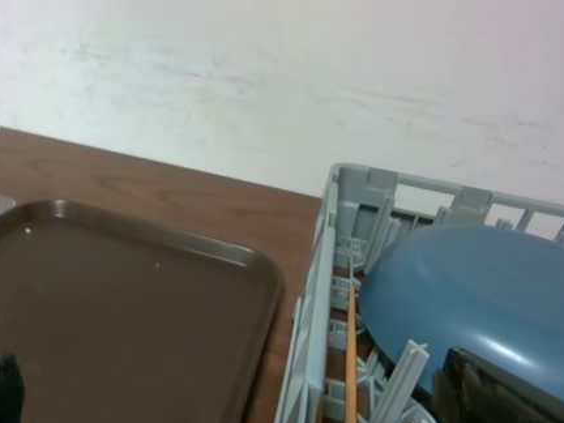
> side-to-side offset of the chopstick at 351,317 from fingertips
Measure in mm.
Right by 101 mm.
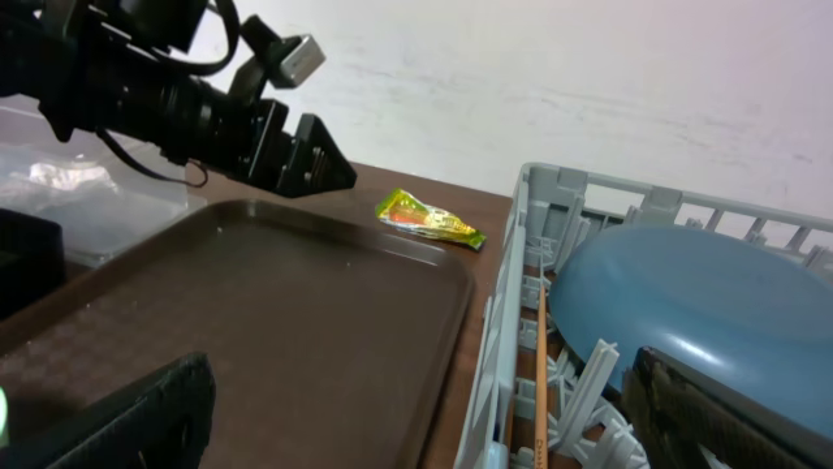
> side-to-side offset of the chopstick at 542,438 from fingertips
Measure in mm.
Right by 75 mm.
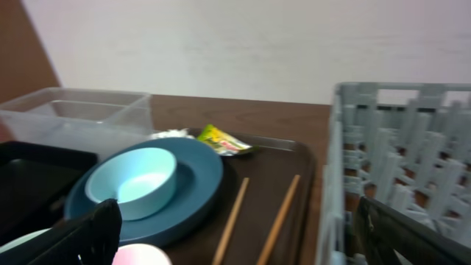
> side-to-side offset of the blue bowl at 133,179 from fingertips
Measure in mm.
Left by 160 mm.
